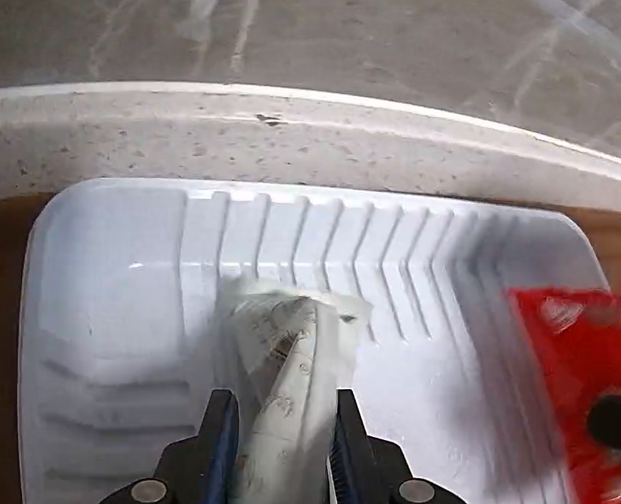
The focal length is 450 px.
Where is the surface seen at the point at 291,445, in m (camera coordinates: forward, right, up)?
(0.096, -0.004, -0.043)

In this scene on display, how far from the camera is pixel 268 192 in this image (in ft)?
0.537

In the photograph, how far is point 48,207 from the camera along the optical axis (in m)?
0.128

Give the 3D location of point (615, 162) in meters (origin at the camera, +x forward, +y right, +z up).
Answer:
(0.245, 0.199, 0.062)

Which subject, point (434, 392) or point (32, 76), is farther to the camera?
point (434, 392)

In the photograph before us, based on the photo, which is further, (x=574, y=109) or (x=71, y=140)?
(x=574, y=109)

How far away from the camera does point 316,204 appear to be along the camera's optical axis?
0.562 ft

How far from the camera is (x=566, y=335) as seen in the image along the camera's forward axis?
0.556 feet

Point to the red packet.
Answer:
(582, 363)

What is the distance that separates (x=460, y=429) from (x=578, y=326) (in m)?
0.068

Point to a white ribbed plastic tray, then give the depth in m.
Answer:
(118, 260), 0.145 m

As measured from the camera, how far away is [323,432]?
0.102 metres

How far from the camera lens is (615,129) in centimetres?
21.9

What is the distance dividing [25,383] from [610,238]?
0.352 metres

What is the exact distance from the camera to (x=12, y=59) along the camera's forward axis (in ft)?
0.349

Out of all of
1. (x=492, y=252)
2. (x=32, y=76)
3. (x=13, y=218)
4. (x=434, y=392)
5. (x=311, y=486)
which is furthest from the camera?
(x=492, y=252)

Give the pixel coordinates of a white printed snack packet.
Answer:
(287,378)

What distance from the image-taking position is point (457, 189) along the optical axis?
210mm

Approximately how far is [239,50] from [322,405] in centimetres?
10.8

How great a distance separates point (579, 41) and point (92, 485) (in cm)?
24.0
